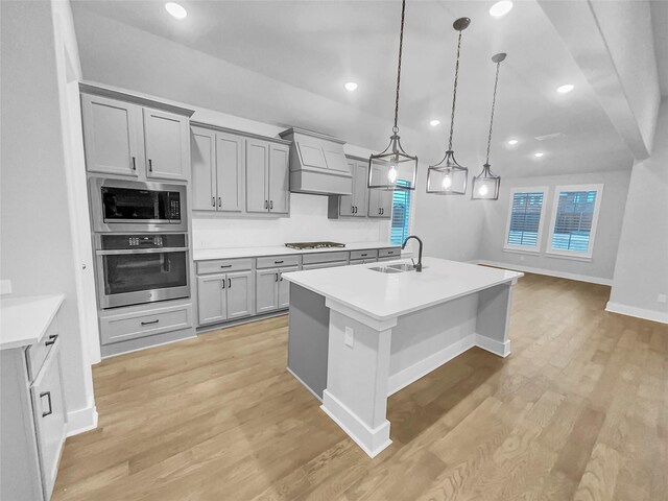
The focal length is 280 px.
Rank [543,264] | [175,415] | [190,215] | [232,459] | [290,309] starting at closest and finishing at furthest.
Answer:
[232,459] → [175,415] → [290,309] → [190,215] → [543,264]

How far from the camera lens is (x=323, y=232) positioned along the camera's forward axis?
4.80m

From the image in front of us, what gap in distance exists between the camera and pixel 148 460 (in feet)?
5.21

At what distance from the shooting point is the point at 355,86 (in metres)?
3.42

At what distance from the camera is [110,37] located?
244 centimetres

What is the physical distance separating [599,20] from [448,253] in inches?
250

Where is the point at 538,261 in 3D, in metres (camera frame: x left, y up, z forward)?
(-5.34, -0.29, 7.34)

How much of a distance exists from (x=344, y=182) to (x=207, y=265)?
2348mm

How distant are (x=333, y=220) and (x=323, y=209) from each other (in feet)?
1.01

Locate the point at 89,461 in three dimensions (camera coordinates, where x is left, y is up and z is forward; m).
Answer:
(1.36, -1.18, 1.56)

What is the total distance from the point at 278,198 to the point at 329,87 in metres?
1.54

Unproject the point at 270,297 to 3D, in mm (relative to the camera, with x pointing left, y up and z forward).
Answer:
(811, -610, 3605)

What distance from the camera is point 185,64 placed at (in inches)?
112

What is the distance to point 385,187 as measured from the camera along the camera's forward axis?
230 centimetres

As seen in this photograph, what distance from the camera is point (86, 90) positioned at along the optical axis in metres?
2.32

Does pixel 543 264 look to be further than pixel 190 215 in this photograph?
Yes

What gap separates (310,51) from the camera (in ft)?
9.12

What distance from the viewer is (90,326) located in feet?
8.13

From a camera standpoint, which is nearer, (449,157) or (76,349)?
(76,349)

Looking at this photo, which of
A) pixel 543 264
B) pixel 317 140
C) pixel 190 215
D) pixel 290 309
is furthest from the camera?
pixel 543 264

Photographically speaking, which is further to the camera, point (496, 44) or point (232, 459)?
point (496, 44)

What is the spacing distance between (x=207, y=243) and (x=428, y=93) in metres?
3.50

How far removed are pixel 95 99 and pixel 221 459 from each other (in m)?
2.91
